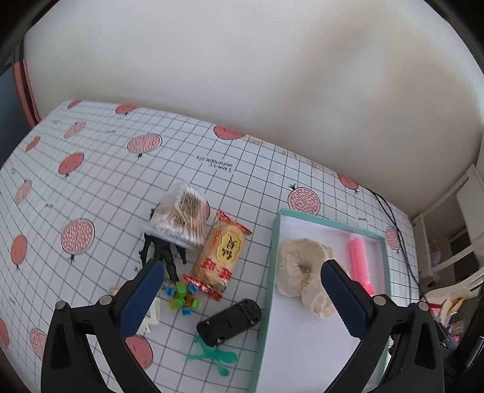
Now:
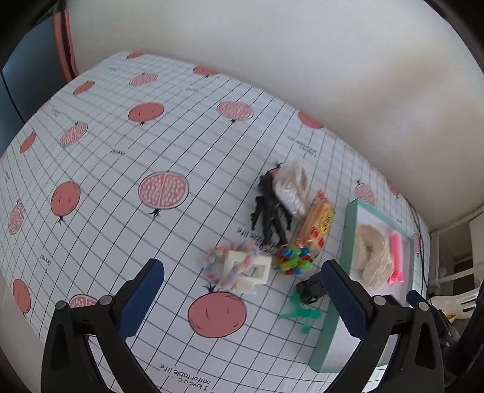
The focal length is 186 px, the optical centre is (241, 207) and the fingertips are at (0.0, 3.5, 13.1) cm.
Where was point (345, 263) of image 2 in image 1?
[269, 294]
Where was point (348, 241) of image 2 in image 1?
[272, 265]
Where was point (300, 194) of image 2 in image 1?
[185, 222]
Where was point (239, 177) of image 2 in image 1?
[137, 213]
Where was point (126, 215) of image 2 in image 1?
[54, 261]
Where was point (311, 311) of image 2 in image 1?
[222, 354]
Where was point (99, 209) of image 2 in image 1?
[38, 258]
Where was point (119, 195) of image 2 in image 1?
[50, 244]
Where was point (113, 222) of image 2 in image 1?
[47, 268]
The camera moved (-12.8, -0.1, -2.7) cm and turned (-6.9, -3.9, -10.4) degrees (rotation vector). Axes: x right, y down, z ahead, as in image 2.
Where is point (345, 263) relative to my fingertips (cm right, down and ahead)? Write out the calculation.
Match in image 1: (269, 294)
Lens distortion: too large to triangulate
Depth ~ 24.1 cm
Right of the camera ~ 15.9 cm
Down from the camera ~ 8.5 cm
Offset = (right, down, depth) - fingertips = (15.9, 8.5, 24.1) - (0.0, 3.5, 13.1) = (15.9, 5.0, 11.0) cm
Between the fingers? no
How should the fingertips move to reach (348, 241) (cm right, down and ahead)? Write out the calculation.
Match in image 1: (272, 265)
Lens distortion: too large to triangulate
Depth ~ 25.9 cm
Right of the camera ~ 17.2 cm
Down from the camera ~ 5.4 cm
Offset = (right, down, depth) - fingertips = (17.2, 5.4, 25.9) - (0.0, 3.5, 13.1) = (17.2, 1.9, 12.8) cm
Between the fingers? no
